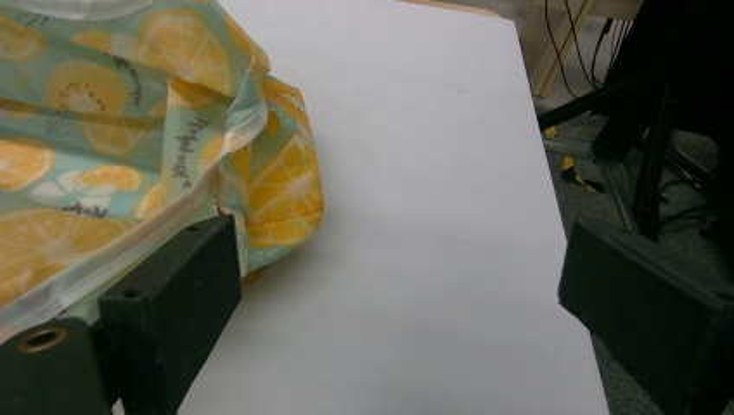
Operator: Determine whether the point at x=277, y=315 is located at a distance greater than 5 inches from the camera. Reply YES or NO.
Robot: YES
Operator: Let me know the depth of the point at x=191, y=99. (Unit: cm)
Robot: ~17.1 centimeters
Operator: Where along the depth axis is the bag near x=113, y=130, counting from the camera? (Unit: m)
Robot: ~0.204 meters
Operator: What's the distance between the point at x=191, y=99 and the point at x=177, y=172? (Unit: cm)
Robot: ~3.7 centimeters
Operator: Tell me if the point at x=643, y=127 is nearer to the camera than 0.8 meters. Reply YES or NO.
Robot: NO
